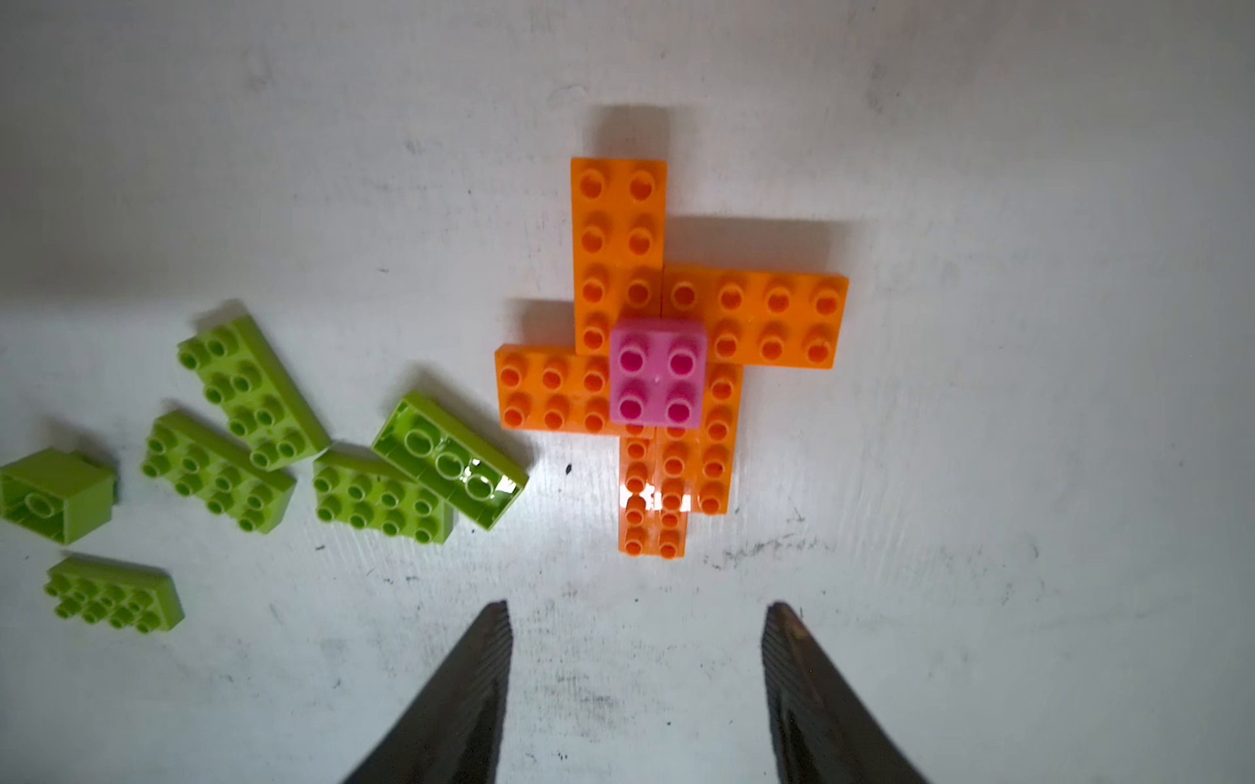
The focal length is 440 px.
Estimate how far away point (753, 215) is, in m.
0.165
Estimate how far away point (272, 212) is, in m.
0.174
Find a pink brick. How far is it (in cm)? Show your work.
Pixel: (658, 383)
Endpoints: (654, 426), (660, 318)
Span in pixels = sqrt((660 - 654)^2 + (426 - 318)^2) = 108 px
Actual span ≈ 3.4 cm
Depth = focal length * actual span / span in pixels = 440 * 3.4 / 108 = 13.9 cm
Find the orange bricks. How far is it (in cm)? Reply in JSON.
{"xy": [619, 238], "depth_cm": 14.8}
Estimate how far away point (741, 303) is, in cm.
15.3
